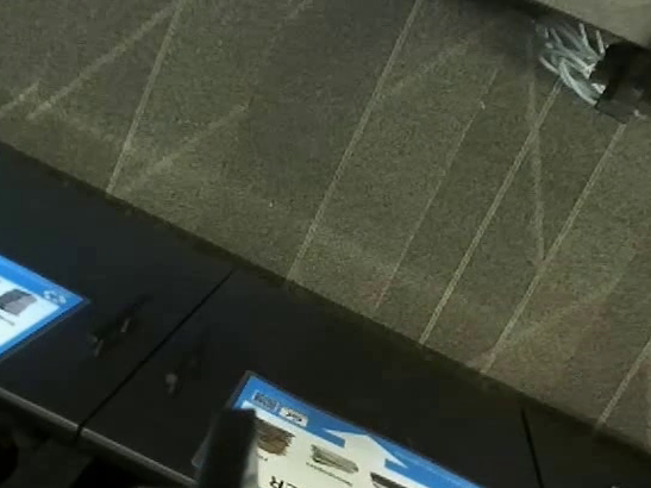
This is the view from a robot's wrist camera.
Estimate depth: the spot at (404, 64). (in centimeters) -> 126.4 centimeters.
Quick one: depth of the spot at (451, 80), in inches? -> 49.6 inches.
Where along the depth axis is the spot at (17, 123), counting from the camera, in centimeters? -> 134.4 centimeters.
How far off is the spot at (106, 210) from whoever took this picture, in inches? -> 48.9 inches.
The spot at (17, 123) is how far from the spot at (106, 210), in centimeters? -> 23.0 centimeters.
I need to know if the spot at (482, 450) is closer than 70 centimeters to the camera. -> Nope.
